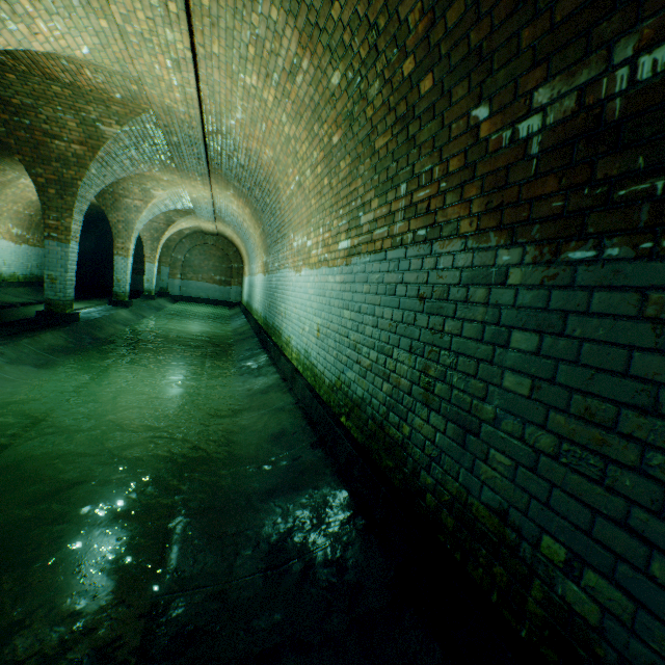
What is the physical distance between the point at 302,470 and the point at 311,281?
9.15 ft

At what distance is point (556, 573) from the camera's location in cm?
121

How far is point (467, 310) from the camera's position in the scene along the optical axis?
1763 millimetres

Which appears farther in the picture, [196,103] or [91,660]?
[196,103]

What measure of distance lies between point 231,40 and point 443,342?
4.38 m

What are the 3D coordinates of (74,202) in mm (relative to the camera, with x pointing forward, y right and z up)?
(7297, -5666, 2862)

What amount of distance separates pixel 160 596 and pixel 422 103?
11.1 feet

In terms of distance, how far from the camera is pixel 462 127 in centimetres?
183

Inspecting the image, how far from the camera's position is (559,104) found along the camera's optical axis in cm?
131

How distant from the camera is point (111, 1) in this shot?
3578 millimetres

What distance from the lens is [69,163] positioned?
273 inches

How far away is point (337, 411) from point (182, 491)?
1568 millimetres

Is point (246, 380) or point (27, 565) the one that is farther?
point (246, 380)

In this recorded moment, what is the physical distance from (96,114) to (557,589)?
8.81m

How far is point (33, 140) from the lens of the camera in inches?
258

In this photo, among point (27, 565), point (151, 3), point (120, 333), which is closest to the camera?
point (27, 565)

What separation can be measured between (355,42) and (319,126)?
123 cm

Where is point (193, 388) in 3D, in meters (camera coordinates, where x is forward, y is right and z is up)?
(5.89, -2.46, -0.98)

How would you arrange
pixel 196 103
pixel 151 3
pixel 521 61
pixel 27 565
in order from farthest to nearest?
pixel 196 103 → pixel 151 3 → pixel 27 565 → pixel 521 61

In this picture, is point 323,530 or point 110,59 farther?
point 110,59

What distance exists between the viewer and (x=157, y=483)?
3.10 metres

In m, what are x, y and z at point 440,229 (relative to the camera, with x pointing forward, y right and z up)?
(2.03, 0.66, 0.63)

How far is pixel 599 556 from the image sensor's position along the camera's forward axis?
1.09 meters
